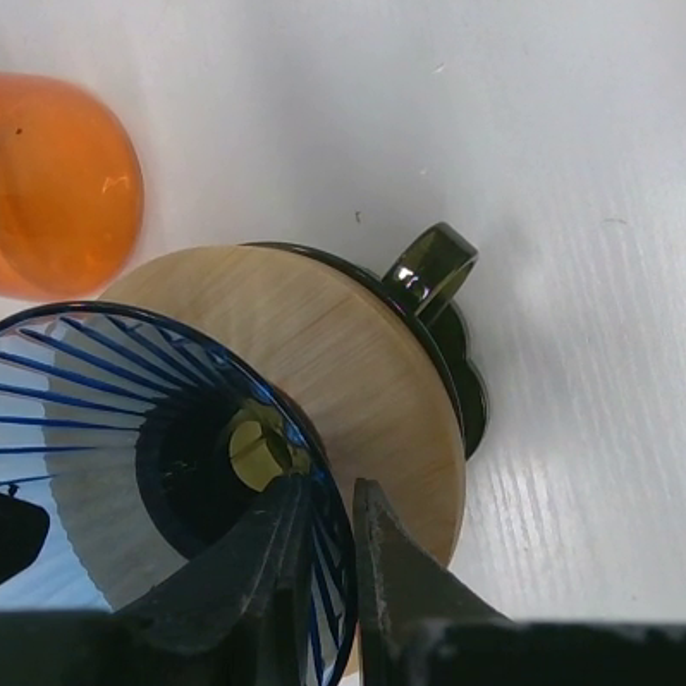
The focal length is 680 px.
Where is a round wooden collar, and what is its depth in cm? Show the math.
Position in the image: (305, 324)
Opposite edges: (185, 251), (463, 490)
Size in the image = sqrt((463 - 185)^2 + (490 - 251)^2) = 367 px
Real size: about 9.0 cm
Depth = focal length * real size / size in the image = 680 * 9.0 / 367 = 16.7 cm
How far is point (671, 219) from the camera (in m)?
0.215
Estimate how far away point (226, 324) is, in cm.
16.4
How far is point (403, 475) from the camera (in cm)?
15.7
